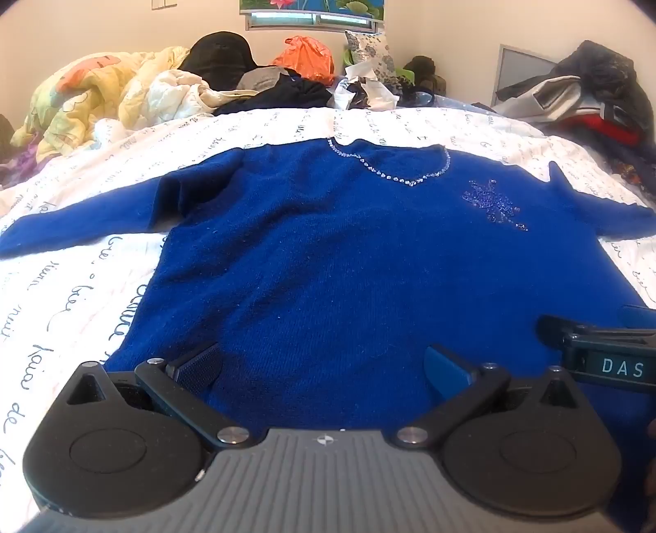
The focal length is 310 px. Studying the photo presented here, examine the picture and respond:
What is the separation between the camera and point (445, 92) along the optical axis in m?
2.245

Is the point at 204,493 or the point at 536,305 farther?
the point at 536,305

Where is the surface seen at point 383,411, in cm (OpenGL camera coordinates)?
(2.6, -5.9, -12.1)

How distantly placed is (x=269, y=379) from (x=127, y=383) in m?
0.068

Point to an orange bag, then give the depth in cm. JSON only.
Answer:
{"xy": [304, 53], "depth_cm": 121.7}

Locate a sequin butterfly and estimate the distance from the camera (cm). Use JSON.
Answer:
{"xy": [494, 205], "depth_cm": 27.0}

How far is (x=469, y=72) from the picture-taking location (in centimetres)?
196.0

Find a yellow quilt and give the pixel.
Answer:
(82, 99)

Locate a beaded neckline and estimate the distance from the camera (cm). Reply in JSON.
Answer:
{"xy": [411, 182], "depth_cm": 30.0}

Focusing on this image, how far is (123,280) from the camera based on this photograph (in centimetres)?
18.5

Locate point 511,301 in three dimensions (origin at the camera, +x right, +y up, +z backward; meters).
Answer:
(0.121, -0.017, -0.170)

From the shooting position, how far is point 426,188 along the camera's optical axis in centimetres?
29.1

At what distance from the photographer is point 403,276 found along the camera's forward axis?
18.5cm

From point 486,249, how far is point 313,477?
214 mm

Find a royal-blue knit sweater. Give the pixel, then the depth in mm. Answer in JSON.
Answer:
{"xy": [328, 254], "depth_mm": 199}

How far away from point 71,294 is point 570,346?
1.066ft

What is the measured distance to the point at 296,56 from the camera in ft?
3.952

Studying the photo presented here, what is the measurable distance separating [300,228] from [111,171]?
349mm

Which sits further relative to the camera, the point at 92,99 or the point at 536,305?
the point at 92,99

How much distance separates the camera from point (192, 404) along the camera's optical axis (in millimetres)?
73

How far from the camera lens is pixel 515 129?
0.615 metres

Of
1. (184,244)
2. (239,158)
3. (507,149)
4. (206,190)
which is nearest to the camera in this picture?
(184,244)
